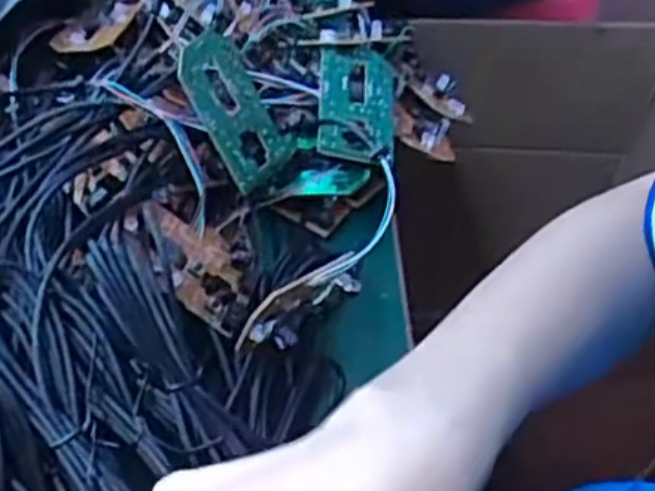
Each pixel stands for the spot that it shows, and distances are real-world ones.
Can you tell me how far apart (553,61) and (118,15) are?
55.8cm

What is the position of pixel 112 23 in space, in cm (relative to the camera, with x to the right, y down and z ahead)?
(-11.2, -11.4, 43.6)

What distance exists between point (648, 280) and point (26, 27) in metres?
0.317

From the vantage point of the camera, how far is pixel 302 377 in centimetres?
36.5

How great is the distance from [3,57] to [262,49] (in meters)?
0.137

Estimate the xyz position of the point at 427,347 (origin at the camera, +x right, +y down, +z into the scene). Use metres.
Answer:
(0.033, 0.036, 0.297)

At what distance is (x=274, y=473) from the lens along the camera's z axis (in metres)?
0.241

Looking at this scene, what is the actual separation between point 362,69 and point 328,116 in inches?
1.46

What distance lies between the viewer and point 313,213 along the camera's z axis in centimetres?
42.8

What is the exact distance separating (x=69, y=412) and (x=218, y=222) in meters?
0.156

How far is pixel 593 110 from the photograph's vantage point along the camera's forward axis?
100.3 centimetres

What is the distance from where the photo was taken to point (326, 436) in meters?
0.249

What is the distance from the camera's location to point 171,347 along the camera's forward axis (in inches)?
11.92

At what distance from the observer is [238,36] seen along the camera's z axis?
44.3 cm

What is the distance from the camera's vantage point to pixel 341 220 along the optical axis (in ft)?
1.429

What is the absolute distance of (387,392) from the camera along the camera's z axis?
264 mm

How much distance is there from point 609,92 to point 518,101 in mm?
97

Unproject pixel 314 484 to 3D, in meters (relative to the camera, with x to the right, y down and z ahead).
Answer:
(-0.004, 0.066, 0.229)
